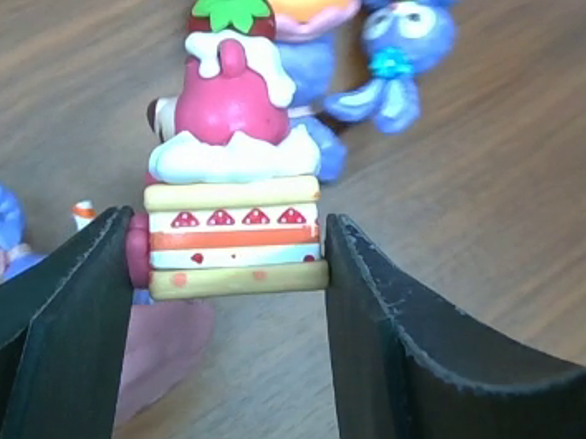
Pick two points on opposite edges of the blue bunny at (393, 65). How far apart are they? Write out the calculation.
True size: about 5.1 cm
Endpoints: (366, 120), (423, 6)
Apparent size = sqrt((423 - 366)^2 + (120 - 6)^2) = 127 px
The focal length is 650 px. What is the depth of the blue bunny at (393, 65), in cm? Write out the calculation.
Distance = focal length * true size / apparent size = 650 * 5.1 / 127 = 26.1 cm
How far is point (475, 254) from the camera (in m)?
0.272
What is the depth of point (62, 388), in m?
0.089
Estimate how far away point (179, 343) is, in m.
0.203
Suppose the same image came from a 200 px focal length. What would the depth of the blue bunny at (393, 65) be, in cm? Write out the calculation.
Distance = focal length * true size / apparent size = 200 * 5.1 / 127 = 8.0 cm
